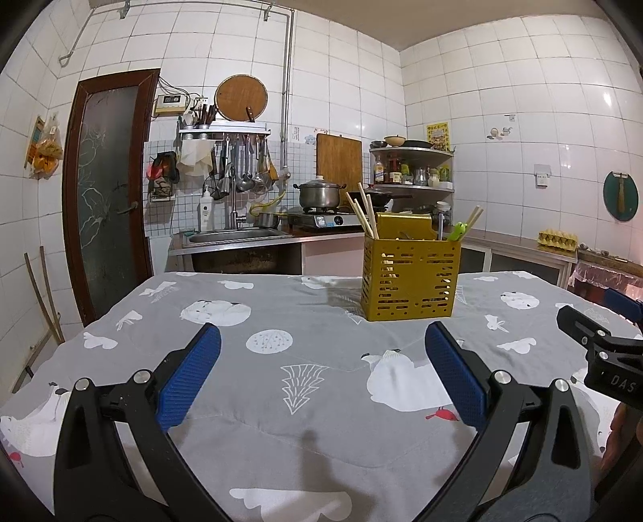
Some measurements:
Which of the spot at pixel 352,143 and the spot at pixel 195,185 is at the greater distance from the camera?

spot at pixel 352,143

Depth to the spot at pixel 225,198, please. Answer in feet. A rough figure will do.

5

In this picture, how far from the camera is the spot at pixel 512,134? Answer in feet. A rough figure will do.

4

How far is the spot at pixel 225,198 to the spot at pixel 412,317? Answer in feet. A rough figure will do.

5

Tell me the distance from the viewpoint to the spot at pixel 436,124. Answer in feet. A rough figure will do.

6

